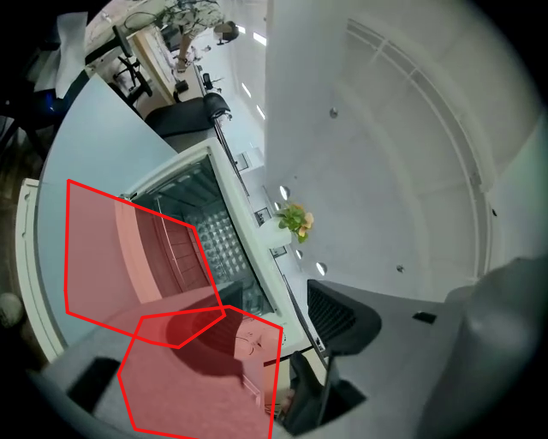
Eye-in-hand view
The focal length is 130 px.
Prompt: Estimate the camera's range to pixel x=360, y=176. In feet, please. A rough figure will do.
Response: 8 feet

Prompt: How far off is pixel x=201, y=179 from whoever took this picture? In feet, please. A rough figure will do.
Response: 1 foot

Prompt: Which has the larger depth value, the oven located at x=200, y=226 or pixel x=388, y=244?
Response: pixel x=388, y=244

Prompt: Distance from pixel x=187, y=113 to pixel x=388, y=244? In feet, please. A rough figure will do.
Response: 13 feet

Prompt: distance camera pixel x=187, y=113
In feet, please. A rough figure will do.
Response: 2 feet

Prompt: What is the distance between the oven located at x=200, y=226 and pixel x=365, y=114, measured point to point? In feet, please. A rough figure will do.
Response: 10 feet

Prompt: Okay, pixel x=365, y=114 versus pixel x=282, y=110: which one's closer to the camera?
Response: pixel x=365, y=114

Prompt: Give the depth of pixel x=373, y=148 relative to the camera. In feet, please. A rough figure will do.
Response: 6 feet

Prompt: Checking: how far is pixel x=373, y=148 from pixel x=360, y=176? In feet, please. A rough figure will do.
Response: 2 feet

